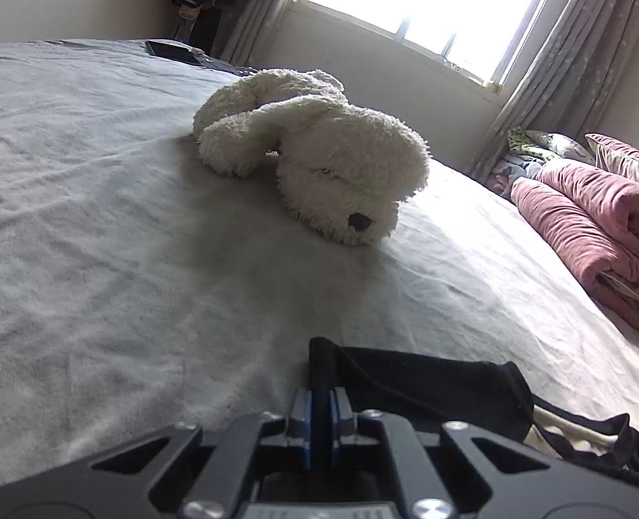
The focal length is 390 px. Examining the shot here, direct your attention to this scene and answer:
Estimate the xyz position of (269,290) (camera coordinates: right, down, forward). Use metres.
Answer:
(-0.028, 0.017, 0.215)

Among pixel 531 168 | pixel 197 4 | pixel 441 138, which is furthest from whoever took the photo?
pixel 441 138

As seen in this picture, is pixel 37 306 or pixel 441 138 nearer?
pixel 37 306

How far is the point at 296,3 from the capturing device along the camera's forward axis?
2054mm

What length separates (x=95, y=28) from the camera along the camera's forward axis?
4.795ft

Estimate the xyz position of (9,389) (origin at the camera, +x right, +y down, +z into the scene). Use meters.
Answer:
(-0.107, 0.041, 0.097)

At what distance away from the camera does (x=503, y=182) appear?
1.776 meters

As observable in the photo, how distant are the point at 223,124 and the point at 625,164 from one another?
1158mm

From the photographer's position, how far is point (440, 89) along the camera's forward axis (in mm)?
2127

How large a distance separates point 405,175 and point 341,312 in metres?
0.145

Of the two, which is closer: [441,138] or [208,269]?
[208,269]

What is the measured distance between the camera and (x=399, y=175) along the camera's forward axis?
1.023 feet

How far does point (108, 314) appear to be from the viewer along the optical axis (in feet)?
0.489

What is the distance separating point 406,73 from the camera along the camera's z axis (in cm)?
213.4

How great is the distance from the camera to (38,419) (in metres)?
0.095

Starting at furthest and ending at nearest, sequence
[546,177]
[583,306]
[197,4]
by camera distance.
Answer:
[197,4] > [546,177] > [583,306]

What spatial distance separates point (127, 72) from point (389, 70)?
1856 mm

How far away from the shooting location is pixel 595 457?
191mm

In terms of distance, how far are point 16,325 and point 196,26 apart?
2.466 m

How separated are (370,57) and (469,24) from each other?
2.369 ft

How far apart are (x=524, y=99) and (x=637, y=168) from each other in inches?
50.29

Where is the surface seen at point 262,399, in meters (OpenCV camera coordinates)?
(-0.023, 0.055, 0.147)
